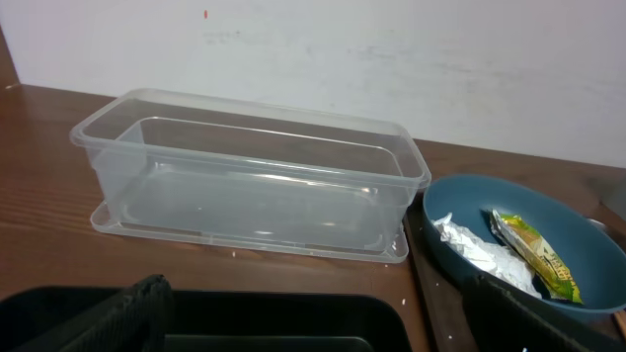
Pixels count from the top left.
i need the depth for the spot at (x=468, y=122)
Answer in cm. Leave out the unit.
60.6
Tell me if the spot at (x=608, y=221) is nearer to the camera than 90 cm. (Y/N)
Y
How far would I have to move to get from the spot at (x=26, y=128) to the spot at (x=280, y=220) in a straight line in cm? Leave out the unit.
44.0
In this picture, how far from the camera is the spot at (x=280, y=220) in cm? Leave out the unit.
31.5
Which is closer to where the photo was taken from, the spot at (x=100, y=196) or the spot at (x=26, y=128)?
spot at (x=100, y=196)
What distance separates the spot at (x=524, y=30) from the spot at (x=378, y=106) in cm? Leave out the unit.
26.2
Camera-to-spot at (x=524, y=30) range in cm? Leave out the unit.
51.8
